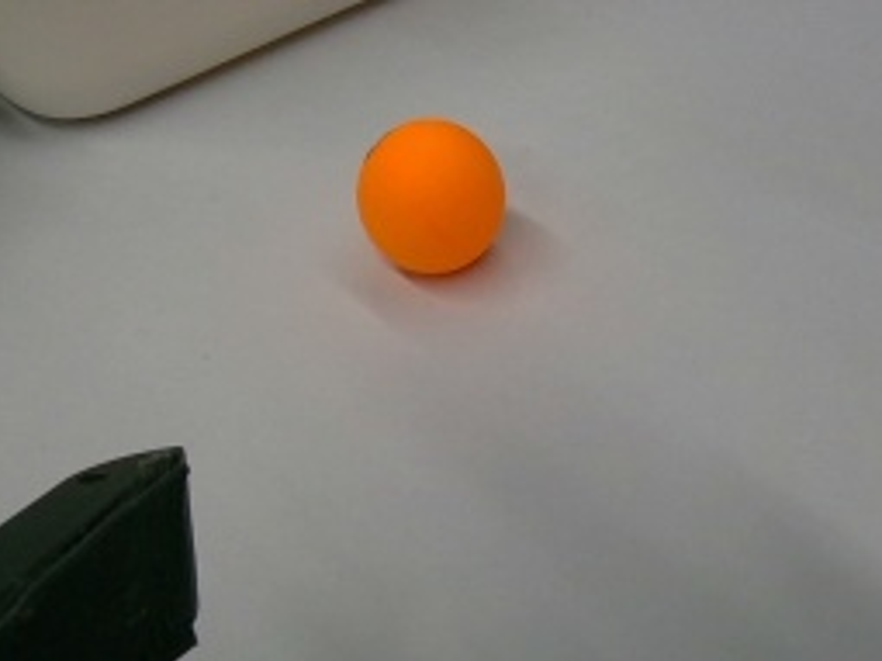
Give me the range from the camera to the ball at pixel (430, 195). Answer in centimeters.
Estimated at 18.8 cm.
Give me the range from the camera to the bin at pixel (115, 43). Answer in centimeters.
Estimated at 26.3 cm.
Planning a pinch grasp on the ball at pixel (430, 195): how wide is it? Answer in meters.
The ball at pixel (430, 195): about 0.039 m.
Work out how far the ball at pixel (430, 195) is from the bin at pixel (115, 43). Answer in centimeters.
That's roughly 15.7 cm.
